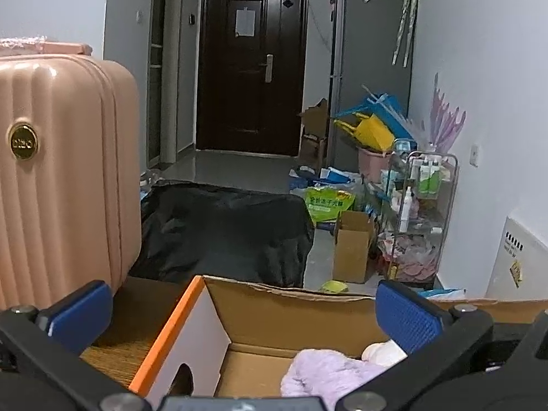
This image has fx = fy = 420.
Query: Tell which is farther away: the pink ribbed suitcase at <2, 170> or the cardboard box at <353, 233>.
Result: cardboard box
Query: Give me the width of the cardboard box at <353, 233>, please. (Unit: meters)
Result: 0.169
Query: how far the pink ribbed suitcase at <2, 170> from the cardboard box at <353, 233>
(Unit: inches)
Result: 71.7
